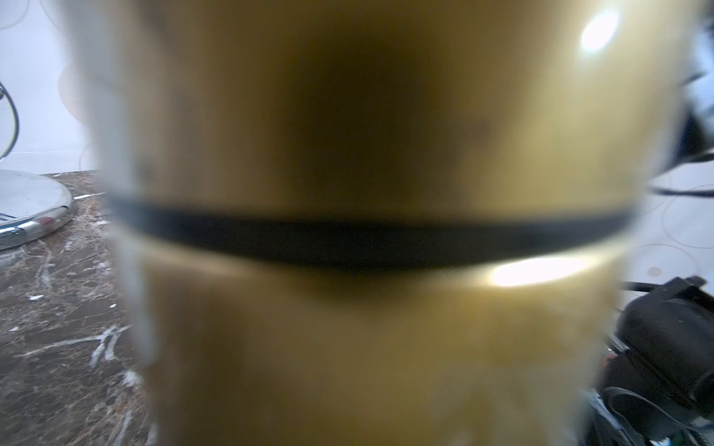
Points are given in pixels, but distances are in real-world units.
What's the as-the-crow-flies distance from the spot at pixel x=113, y=392 to the spot at pixel x=635, y=15? No need to be exact. Answer: 34 cm
What distance is the spot at pixel x=624, y=73 from the camera at? No need to be exact. Answer: 10 cm
Guess how far the spot at pixel x=113, y=392 is from the lens. No need to be exact. Answer: 17 cm
closer one? the spot at pixel x=635, y=15 / the spot at pixel x=65, y=291 Answer: The spot at pixel x=635, y=15
Camera distance of the spot at pixel x=118, y=318? No need to be exact. Answer: 21 cm
